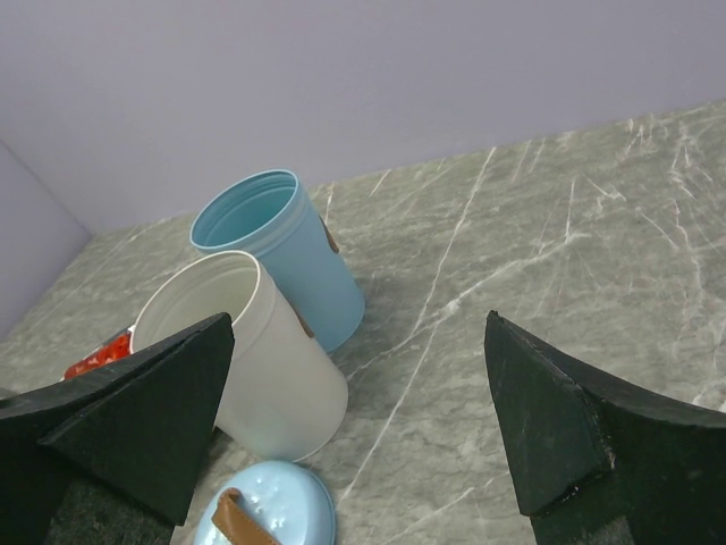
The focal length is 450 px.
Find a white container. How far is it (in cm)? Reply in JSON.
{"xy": [284, 403], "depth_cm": 33.3}
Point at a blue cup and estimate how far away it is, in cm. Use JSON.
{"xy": [284, 237], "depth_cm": 37.0}
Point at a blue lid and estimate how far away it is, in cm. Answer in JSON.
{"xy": [286, 499], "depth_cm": 32.3}
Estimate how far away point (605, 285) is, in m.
0.385
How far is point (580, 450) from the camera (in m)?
0.079
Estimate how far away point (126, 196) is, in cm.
81.2
